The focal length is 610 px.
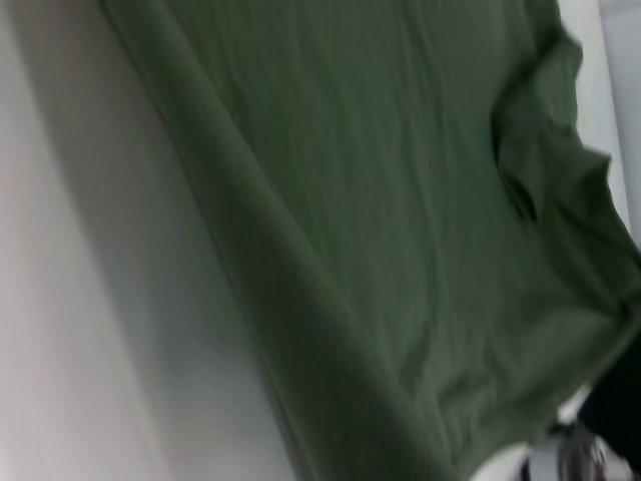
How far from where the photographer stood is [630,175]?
793mm

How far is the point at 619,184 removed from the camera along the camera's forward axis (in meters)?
0.775

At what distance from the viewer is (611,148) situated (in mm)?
754

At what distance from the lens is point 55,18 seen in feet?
0.625
